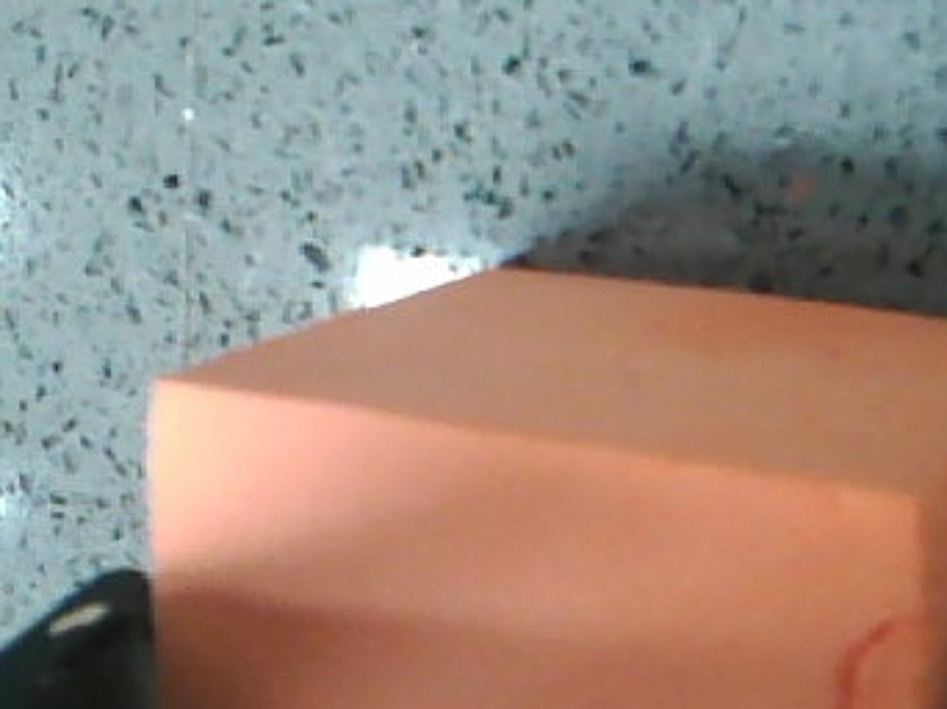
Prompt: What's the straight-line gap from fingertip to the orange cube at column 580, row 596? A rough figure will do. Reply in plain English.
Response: The orange cube at column 580, row 596 sits 3 cm from the gripper's fingertips.

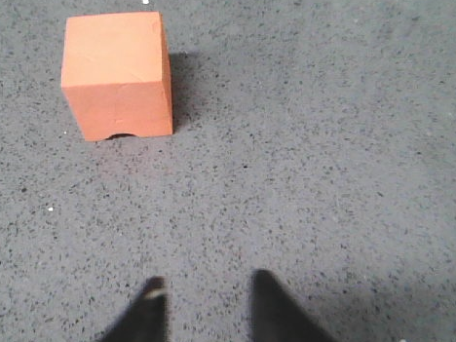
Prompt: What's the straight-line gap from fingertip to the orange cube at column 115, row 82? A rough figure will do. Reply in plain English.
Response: The orange cube at column 115, row 82 sits 20 cm from the gripper's fingertips.

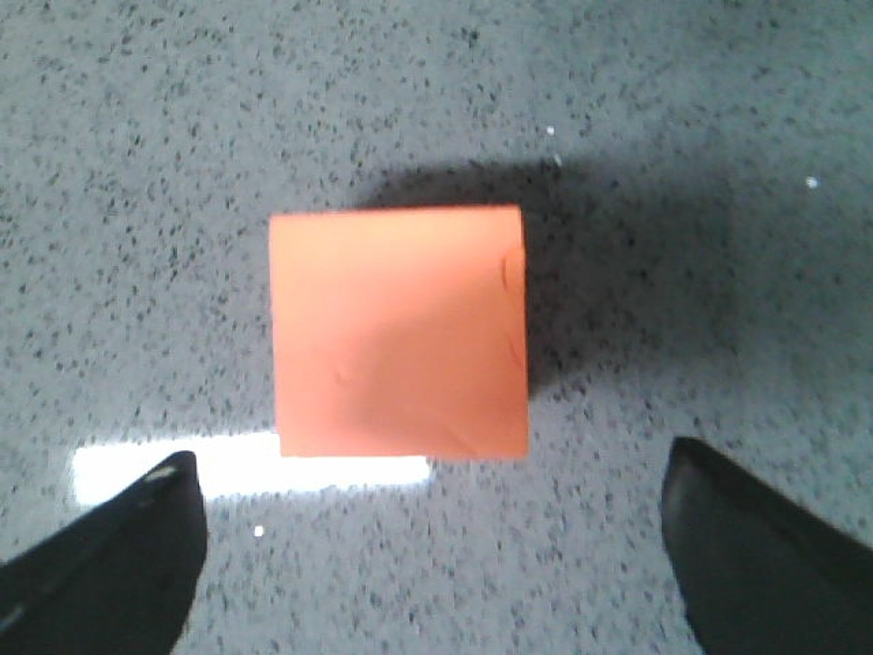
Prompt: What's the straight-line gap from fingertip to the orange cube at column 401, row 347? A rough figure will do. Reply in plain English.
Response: The orange cube at column 401, row 347 sits 5 cm from the gripper's fingertips.

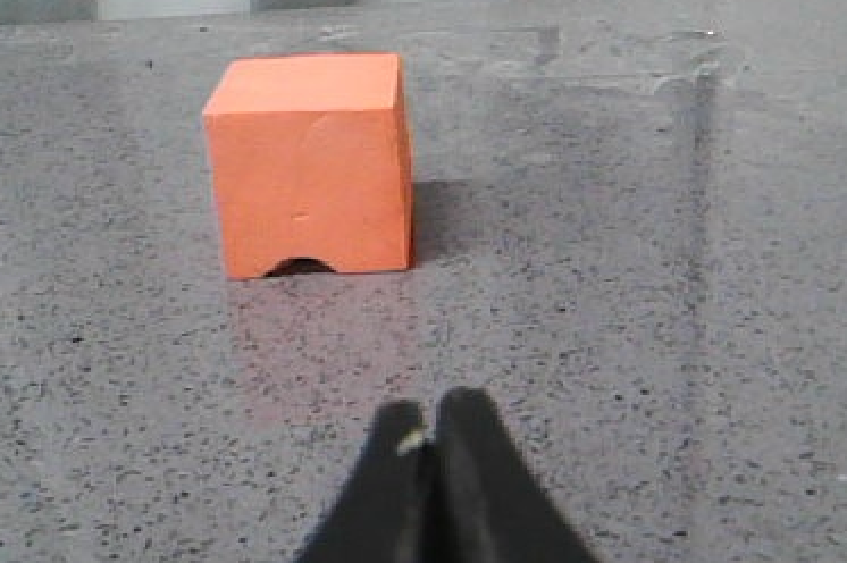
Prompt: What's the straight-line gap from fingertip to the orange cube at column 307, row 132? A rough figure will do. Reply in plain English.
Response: The orange cube at column 307, row 132 sits 25 cm from the gripper's fingertips.

